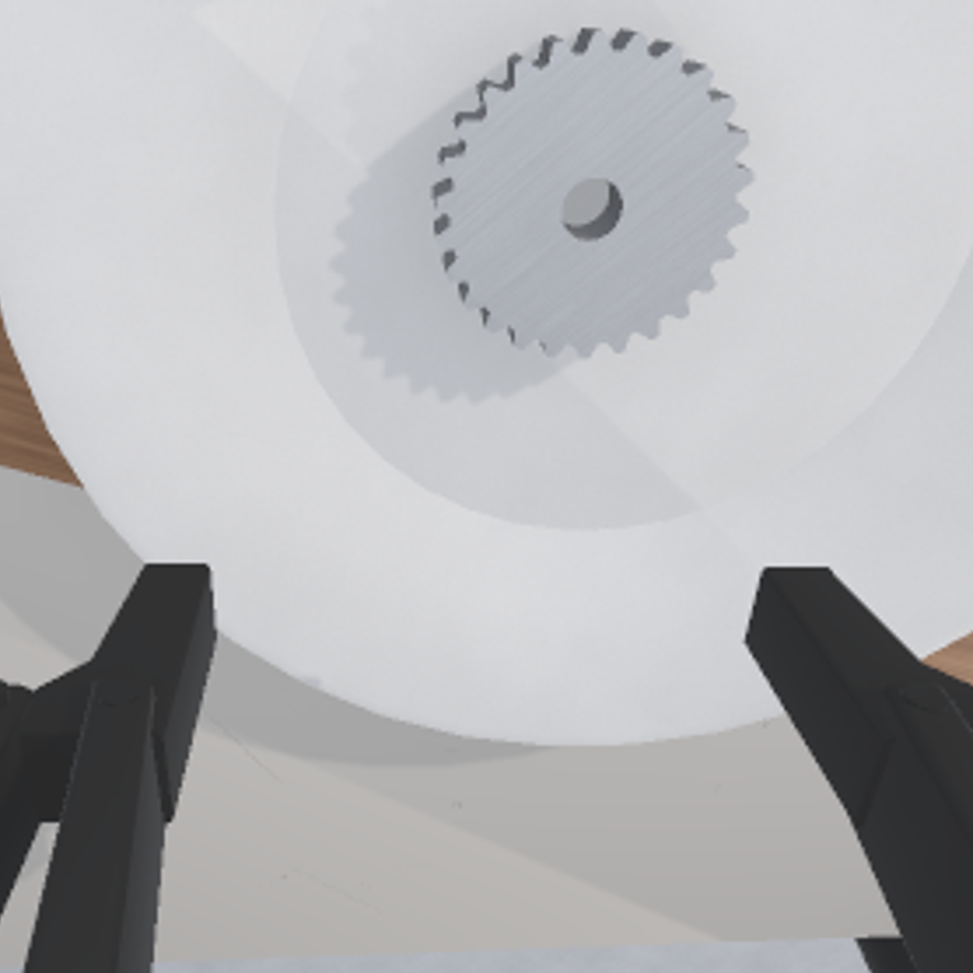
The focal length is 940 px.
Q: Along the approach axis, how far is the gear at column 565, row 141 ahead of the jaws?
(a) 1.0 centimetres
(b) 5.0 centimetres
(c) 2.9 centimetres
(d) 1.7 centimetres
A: (b)
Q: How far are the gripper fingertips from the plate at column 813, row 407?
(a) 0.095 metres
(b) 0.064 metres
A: (a)
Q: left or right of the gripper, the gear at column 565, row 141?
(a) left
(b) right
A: (b)
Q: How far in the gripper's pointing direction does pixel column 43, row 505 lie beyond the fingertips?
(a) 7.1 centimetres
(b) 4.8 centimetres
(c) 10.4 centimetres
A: (a)
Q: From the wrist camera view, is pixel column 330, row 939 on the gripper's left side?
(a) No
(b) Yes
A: (b)
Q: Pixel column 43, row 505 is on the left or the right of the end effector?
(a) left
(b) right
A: (a)
